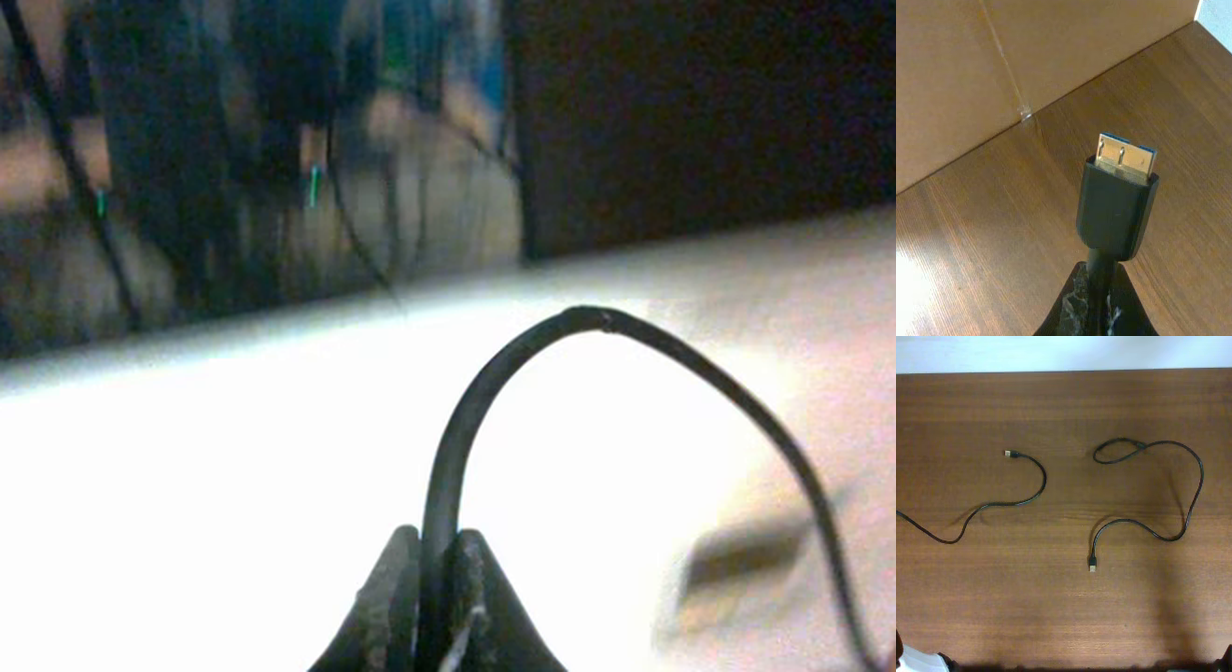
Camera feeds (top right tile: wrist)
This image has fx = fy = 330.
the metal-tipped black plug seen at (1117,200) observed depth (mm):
80
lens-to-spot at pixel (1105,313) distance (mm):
82
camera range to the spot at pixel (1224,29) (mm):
610
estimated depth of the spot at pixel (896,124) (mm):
464
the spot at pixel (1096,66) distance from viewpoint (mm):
609
